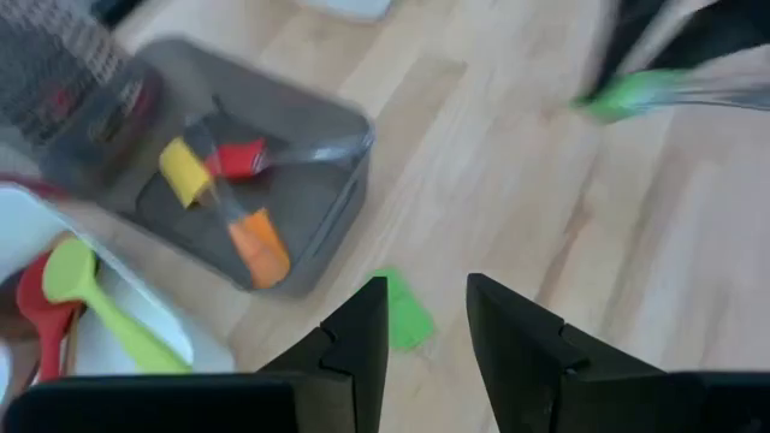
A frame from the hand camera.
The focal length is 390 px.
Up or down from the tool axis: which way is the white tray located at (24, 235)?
down
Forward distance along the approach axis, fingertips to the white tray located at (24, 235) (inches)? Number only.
5.8
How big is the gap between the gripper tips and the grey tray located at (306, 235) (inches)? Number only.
8.4
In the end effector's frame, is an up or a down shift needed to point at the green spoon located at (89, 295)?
down
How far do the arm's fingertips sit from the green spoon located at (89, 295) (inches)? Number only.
9.4
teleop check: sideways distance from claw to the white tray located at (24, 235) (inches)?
10.3 left
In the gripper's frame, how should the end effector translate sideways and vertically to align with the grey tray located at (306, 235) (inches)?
3.0 left; 2.4 down
